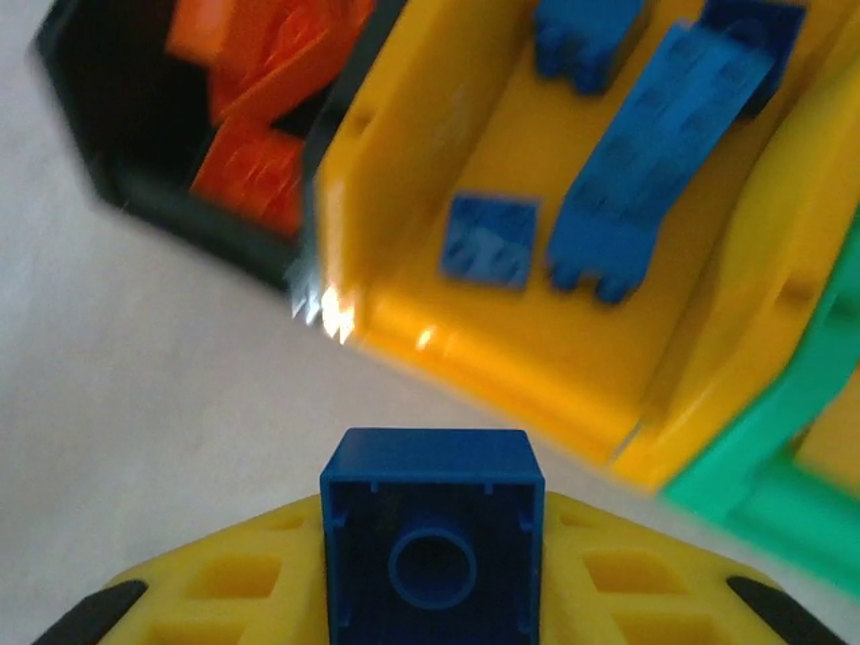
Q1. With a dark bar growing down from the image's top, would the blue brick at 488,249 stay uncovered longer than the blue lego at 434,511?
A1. no

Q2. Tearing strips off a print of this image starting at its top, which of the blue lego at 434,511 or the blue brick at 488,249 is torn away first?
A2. the blue brick

